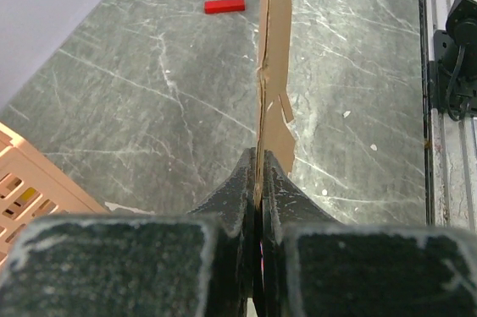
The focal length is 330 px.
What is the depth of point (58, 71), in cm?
63.4
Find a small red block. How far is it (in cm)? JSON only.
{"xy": [231, 4], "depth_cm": 71.1}
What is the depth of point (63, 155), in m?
0.517
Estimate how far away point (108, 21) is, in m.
0.721
